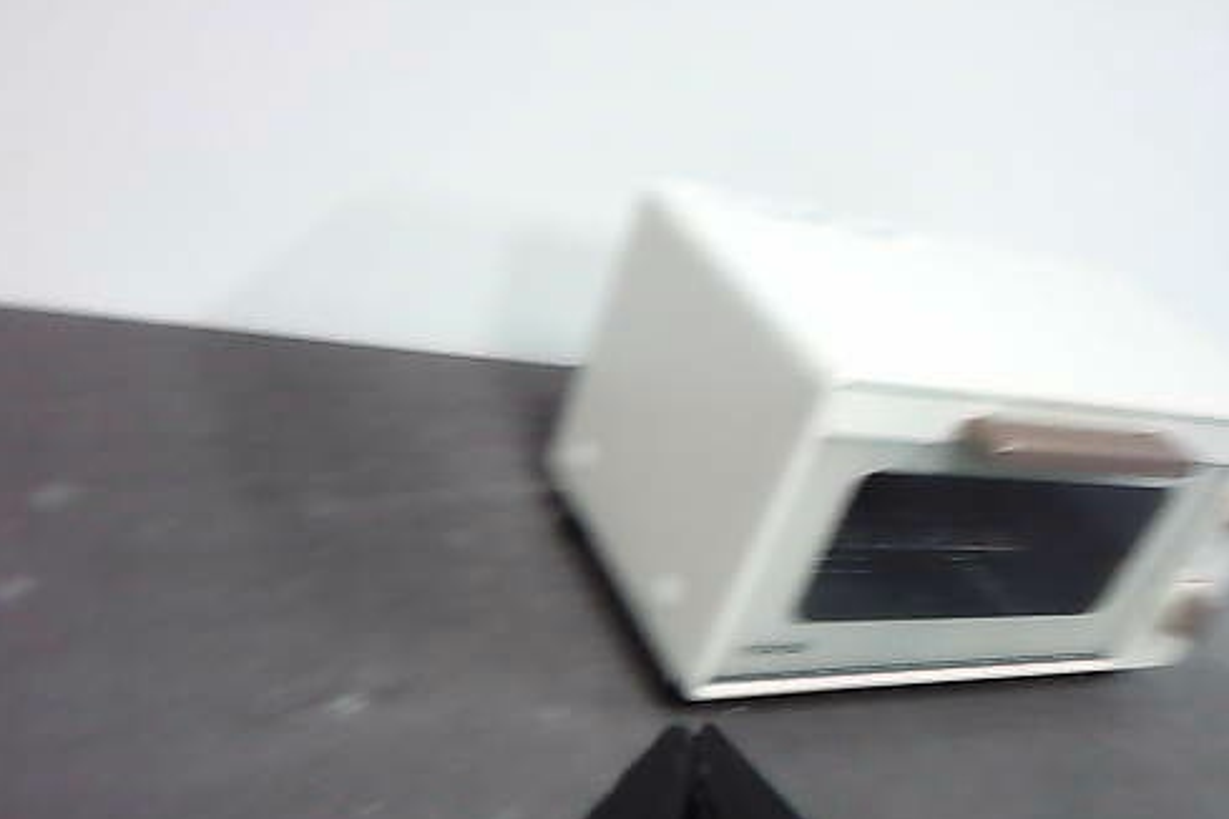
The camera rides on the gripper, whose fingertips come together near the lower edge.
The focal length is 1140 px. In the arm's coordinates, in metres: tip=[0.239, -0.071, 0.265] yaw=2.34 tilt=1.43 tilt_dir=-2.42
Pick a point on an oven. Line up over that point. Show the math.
Oven: pixel (921, 468)
Going straight down, the gripper lands: below the image
Gap right in the image: about 0.135 m
Gap up in the image: about 0.356 m
Image right, in the arm's axes = (cos(yaw), sin(yaw)) = (cos(2.34), sin(2.34)) = (-0.696, 0.718)
Image up, in the arm's axes = (-sin(yaw), cos(yaw)) = (-0.718, -0.696)
Move = gap right * image right + gap up * image up = 0.135 * (-0.696, 0.718) + 0.356 * (-0.718, -0.696) = (-0.350, -0.151) m
New position = tip + move = (0.239, -0.071) + (-0.350, -0.151) = (-0.111, -0.222) m
Length of the move = sqrt((-0.350)^2 + (-0.151)^2) = 0.381 m
Already lined up (within 0.02 m)? 0.381 >= 0.02, so no
